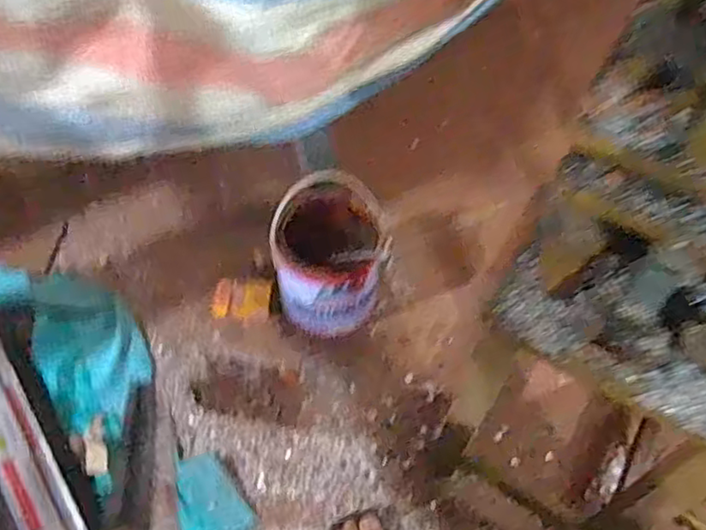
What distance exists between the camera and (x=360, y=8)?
0.91m

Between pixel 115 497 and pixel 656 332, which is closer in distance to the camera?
pixel 656 332

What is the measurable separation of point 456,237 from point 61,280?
2.269 feet

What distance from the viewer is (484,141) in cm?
138.7

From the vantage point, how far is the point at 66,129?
1.05 m

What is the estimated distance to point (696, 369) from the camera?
572mm

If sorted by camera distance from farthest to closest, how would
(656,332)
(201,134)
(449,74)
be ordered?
(449,74), (201,134), (656,332)

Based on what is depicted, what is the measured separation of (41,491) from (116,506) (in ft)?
0.32

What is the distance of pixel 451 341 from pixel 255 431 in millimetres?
348

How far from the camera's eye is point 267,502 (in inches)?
36.64

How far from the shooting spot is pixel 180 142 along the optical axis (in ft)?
3.37

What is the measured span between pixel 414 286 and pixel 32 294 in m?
0.64

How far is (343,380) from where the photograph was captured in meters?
1.06

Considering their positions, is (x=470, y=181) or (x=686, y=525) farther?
(x=470, y=181)

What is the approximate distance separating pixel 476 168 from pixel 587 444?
65.9 cm

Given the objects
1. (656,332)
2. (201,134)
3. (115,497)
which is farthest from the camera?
(201,134)

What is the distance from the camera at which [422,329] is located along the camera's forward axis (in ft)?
3.61

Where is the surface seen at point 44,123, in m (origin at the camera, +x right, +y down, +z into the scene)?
(-0.495, -0.227, 1.051)

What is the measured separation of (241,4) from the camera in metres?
0.82

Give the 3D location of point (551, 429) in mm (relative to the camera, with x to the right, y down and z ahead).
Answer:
(310, 256, 1000)

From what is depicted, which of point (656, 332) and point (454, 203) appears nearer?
point (656, 332)

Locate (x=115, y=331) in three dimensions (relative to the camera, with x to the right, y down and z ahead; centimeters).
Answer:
(-39.0, 10.9, 107.6)

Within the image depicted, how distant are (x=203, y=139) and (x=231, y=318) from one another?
0.983 feet
